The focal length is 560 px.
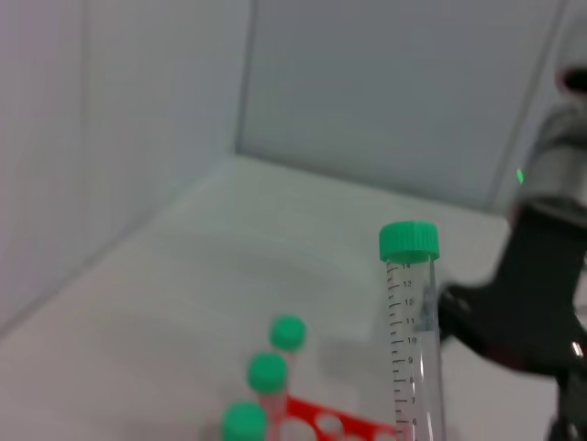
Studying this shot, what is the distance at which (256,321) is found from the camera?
0.503 meters

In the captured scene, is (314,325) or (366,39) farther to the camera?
(366,39)

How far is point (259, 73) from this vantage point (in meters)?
0.771

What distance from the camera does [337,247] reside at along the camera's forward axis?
2.123ft

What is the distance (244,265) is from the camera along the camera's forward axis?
579 millimetres

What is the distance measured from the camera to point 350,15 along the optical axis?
71.0 cm

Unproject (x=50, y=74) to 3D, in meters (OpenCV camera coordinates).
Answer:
(-0.166, -0.104, 0.396)

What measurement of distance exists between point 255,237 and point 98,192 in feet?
0.626

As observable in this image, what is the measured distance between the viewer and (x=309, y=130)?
791 millimetres

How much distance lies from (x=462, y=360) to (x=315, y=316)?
5.35 inches

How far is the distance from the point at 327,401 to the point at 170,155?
0.331 m

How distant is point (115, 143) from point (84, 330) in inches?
6.56

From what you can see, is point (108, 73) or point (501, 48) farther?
point (501, 48)

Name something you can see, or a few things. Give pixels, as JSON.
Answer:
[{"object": "held tube", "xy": [415, 332]}]

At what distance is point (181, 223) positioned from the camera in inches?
24.90

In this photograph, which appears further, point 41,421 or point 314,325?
point 314,325

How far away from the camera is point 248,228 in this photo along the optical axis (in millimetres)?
649

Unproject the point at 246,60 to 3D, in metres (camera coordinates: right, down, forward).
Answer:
(-0.055, -0.220, 0.758)
